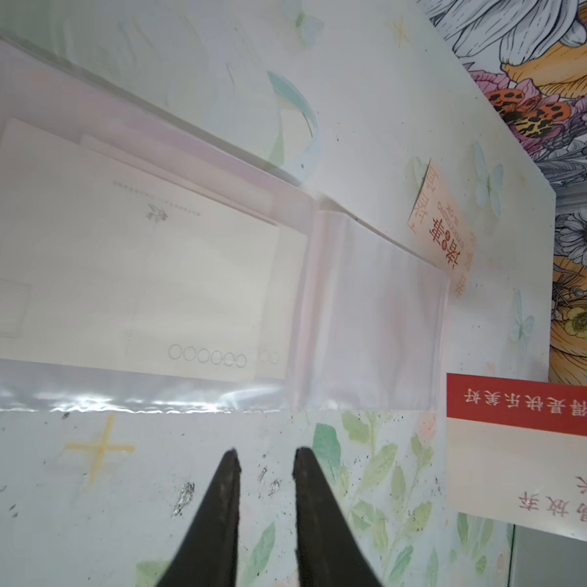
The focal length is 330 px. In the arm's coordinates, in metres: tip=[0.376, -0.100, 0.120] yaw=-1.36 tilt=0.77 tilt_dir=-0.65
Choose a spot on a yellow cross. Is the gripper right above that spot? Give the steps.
Yellow cross: at (103, 445)
Spot straight below the gripper: (160, 383)
Error right in the picture ≈ -0.026 m
Error up in the picture ≈ -0.027 m
Picture right, in the arm's axes = (cos(yaw), sin(yaw)) = (cos(-1.36), sin(-1.36)) = (0.209, -0.978)
Picture up, in the arm's axes = (-sin(yaw), cos(yaw)) = (0.978, 0.209)
Move = error right × picture right + error up × picture up = -0.026 × (0.209, -0.978) + (-0.027) × (0.978, 0.209) = (-0.032, 0.020) m
Goal = tip + move = (0.376, -0.100) + (-0.032, 0.020) = (0.344, -0.080) m
Distance to move = √((-0.032)² + 0.020²) = 0.038 m
Lined up (within 0.02 m)? 0.038 ≥ 0.02, so no
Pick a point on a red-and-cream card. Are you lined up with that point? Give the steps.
Red-and-cream card: at (570, 461)
Spot straight below the gripper: (160, 383)
Error right in the picture ≈ 0.234 m
Error up in the picture ≈ -0.060 m
Picture right, in the arm's axes = (cos(yaw), sin(yaw)) = (cos(-1.36), sin(-1.36)) = (0.209, -0.978)
Picture up, in the arm's axes = (-sin(yaw), cos(yaw)) = (0.978, 0.209)
Move = error right × picture right + error up × picture up = 0.234 × (0.209, -0.978) + (-0.060) × (0.978, 0.209) = (-0.010, -0.241) m
Goal = tip + move = (0.376, -0.100) + (-0.010, -0.241) = (0.366, -0.341) m
Distance to move = √((-0.010)² + (-0.241)²) = 0.241 m
Lined up (within 0.02 m)? 0.241 ≥ 0.02, so no
